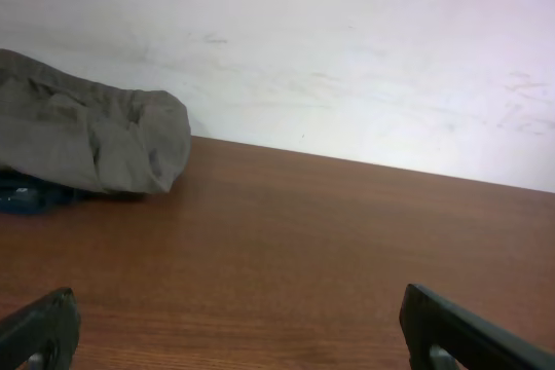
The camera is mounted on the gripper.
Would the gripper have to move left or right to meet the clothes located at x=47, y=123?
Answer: left
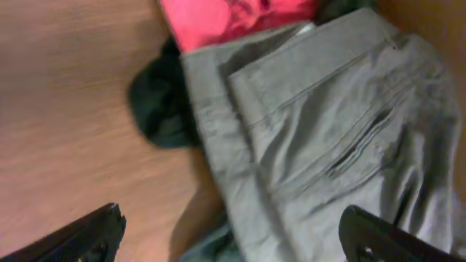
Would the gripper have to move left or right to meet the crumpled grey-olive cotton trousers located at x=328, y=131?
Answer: right
